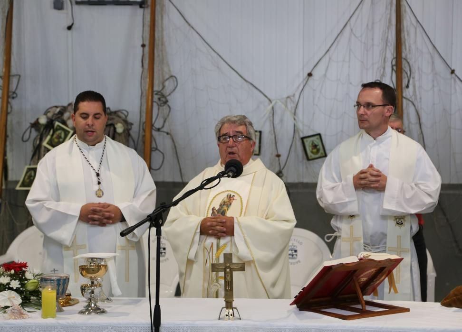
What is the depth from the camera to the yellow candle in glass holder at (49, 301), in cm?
318.4
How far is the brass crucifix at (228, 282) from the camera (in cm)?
325.8
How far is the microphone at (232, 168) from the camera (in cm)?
321.7
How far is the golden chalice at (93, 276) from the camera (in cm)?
331.6
